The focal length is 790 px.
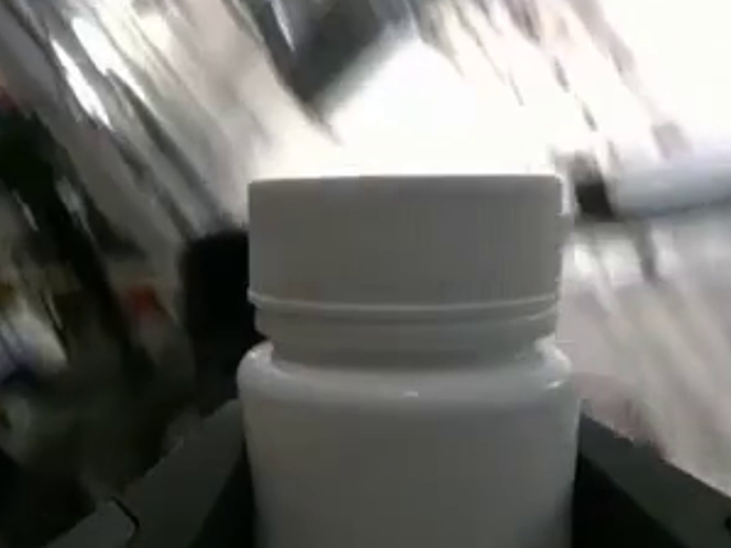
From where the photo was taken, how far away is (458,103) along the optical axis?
3.23 m

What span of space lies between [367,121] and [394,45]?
1.462 feet

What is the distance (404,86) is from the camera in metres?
3.40

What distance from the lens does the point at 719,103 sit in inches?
95.40

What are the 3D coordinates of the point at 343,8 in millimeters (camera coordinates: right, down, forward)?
(-99, -1126, 3397)

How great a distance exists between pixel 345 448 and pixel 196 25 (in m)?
4.41

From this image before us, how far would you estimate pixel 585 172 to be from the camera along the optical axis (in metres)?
2.94

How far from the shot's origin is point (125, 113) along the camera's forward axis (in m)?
4.57

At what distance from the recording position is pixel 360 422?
3.00 inches

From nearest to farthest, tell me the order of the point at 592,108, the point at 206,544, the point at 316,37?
the point at 206,544
the point at 592,108
the point at 316,37

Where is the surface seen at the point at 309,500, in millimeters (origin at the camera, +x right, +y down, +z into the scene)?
(-6, 23, 81)

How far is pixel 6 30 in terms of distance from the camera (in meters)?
4.62

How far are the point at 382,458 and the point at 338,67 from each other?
364.2cm

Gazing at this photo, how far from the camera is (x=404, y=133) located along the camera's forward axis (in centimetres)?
353.5

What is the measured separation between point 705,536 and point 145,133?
4.75m

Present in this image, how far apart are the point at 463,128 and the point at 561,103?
50.1cm

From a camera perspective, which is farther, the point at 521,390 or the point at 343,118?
the point at 343,118

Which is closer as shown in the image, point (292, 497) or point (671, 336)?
point (292, 497)

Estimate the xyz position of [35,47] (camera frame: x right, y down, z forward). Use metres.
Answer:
(-1.971, -1.347, 4.649)

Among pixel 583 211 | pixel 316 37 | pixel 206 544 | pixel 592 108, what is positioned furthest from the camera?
pixel 316 37

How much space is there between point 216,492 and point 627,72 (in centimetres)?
277.8

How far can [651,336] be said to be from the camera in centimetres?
312.1
